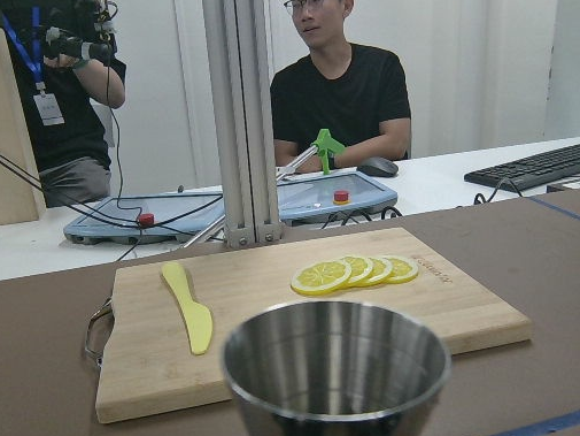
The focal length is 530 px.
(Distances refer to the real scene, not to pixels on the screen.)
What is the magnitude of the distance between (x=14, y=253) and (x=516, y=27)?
87.14 inches

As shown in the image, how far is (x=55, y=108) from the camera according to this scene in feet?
4.719

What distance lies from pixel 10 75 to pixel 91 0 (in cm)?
22.9

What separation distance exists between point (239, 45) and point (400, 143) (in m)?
1.190

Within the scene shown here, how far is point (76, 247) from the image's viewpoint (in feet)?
3.223

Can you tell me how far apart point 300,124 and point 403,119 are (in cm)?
33.6

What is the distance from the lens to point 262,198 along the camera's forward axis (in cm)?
62.6

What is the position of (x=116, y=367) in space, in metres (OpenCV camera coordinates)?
(-0.127, 0.110, 0.387)

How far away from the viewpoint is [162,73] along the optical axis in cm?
239.1

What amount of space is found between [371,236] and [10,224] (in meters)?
0.881

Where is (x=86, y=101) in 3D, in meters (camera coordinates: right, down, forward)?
(-0.582, -0.331, 1.542)

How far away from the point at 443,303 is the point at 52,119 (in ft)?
4.219

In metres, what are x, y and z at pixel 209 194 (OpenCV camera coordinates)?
(-0.171, -0.049, 1.137)

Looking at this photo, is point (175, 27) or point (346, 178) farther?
point (175, 27)

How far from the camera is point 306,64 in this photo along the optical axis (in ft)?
5.872

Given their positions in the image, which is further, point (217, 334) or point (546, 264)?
point (546, 264)

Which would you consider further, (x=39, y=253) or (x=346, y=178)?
(x=346, y=178)

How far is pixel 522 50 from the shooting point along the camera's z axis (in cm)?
235.2

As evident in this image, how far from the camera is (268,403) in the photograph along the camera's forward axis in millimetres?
137

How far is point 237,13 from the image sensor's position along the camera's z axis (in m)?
0.561

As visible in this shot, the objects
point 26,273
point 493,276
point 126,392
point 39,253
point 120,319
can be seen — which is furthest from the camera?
point 39,253

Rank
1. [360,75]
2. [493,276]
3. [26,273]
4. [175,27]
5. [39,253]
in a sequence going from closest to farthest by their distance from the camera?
1. [493,276]
2. [26,273]
3. [39,253]
4. [360,75]
5. [175,27]

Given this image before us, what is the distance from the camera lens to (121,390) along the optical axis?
0.360m
